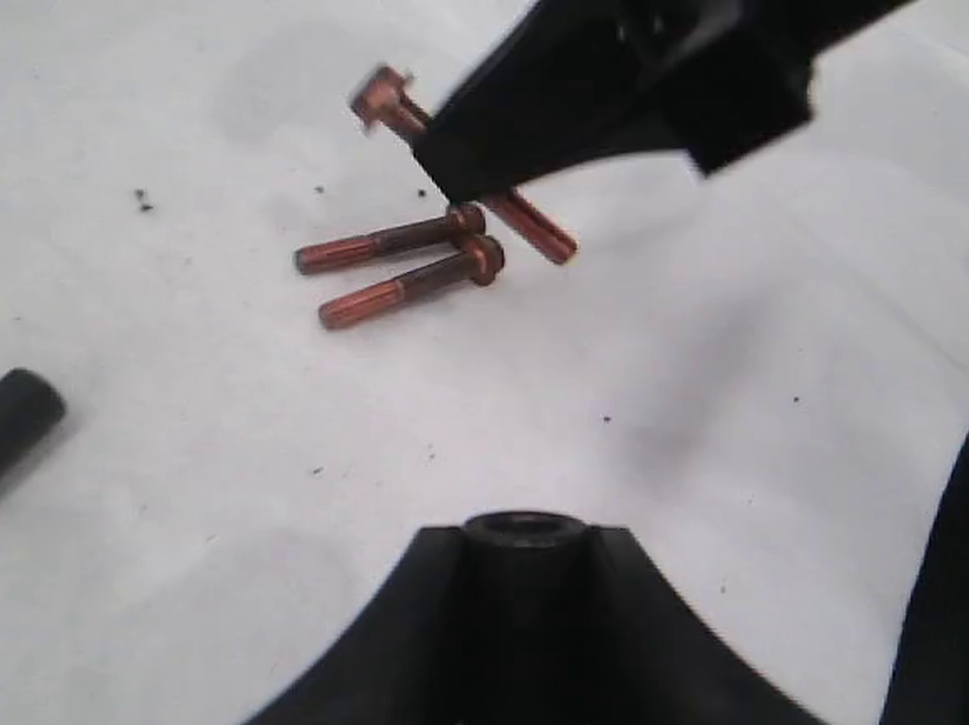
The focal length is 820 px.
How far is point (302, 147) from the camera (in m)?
0.304
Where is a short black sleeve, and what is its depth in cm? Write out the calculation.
Location: (522, 659)
Opposite edges: (468, 651), (583, 652)
Apparent span = √((583 - 468)² + (652 - 651)²) = 115 px
True span ≈ 1.5 cm
Depth = focal length × true span / apparent span = 820 × 1.5 / 115 = 10.7 cm
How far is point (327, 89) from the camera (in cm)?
32.7
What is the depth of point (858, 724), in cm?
24.7
